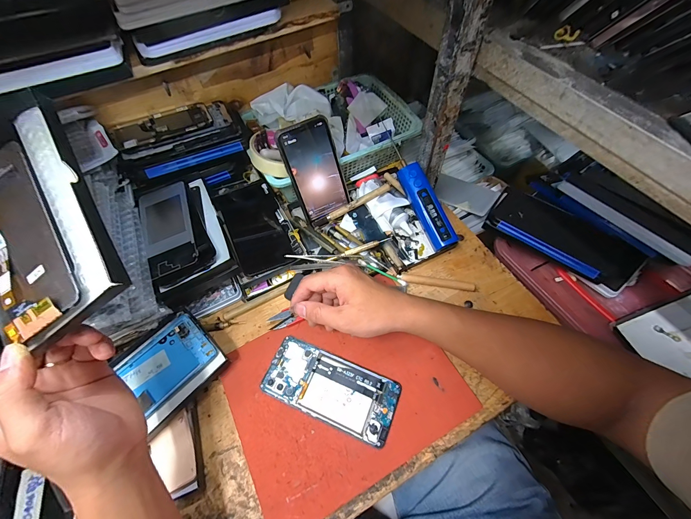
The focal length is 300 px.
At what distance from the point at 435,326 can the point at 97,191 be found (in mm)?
424

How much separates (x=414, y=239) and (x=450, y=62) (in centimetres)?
22.3

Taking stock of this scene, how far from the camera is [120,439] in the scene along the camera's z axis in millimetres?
223

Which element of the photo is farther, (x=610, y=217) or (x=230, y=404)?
(x=610, y=217)

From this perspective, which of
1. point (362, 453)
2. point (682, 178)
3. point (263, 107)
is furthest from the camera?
point (263, 107)

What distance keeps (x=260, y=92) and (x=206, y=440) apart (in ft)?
1.640

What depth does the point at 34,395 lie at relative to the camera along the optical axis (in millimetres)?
195

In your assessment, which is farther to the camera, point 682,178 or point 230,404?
point 230,404

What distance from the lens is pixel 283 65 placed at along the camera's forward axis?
0.472 meters

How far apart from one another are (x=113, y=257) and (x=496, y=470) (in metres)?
0.529

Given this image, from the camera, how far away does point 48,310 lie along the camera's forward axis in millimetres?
205

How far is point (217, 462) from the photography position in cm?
32.0

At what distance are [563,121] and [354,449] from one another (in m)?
0.378

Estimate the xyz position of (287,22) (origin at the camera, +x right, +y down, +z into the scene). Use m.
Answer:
(-0.074, -0.304, 0.383)

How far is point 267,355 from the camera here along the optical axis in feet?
1.211

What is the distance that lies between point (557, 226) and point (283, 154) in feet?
1.370

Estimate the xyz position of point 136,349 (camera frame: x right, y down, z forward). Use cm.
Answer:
(-25.1, 10.8, 35.7)

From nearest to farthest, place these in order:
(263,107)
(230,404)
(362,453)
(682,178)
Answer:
(682,178) < (362,453) < (230,404) < (263,107)

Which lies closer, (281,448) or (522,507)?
(281,448)

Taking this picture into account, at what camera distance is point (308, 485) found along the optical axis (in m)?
0.301

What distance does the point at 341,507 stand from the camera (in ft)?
0.973

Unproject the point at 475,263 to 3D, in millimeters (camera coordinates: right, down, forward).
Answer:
(186, 6, 425)

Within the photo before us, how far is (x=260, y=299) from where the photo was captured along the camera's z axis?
1.336ft
